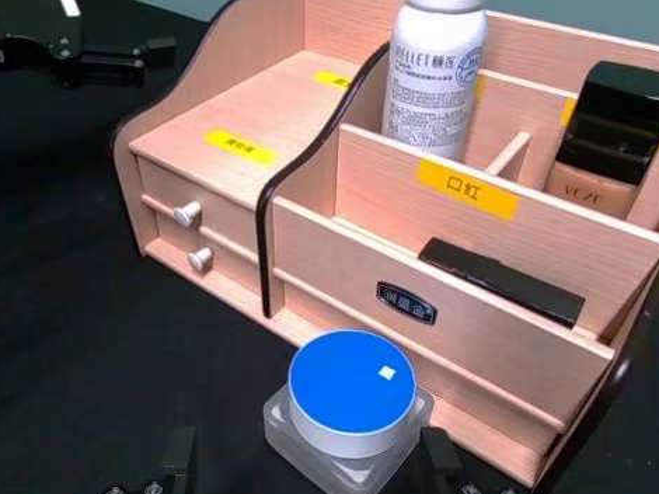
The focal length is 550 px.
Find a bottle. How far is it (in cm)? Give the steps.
Pixel: (440, 28)
Edges: (392, 31), (481, 47)
Apparent span = √((481 - 392)² + (47 - 31)²) = 90 px
Real span ≈ 4.1 cm
Distance = focal length · real span / apparent span = 550 · 4.1 / 90 = 25.1 cm
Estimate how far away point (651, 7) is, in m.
0.401
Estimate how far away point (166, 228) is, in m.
0.370
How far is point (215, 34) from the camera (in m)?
0.349
